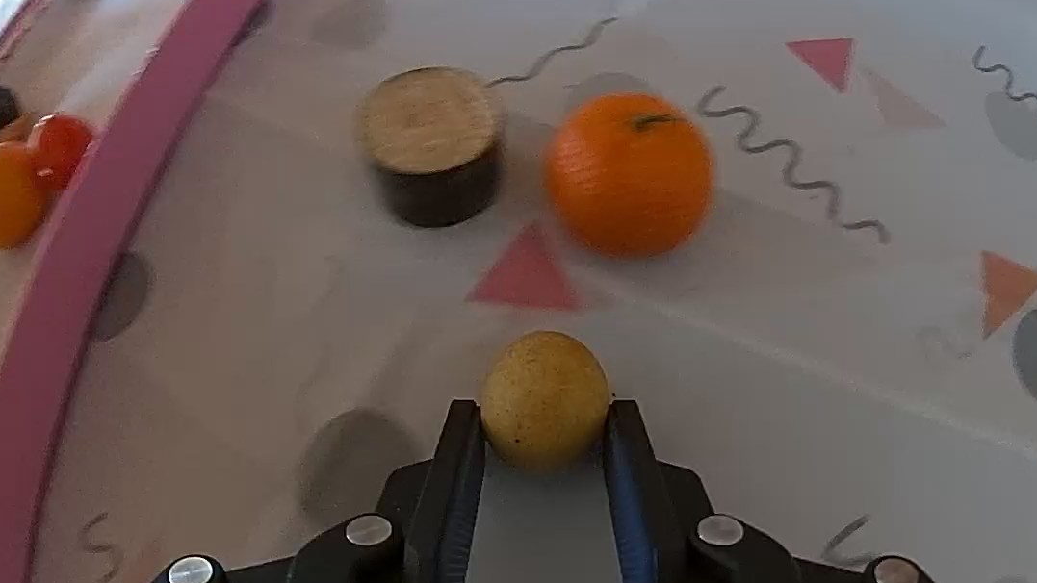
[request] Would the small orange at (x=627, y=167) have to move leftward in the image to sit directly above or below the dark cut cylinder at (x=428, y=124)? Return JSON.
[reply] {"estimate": "yes"}
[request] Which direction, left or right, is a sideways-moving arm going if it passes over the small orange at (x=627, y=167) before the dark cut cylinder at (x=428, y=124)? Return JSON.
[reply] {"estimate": "left"}
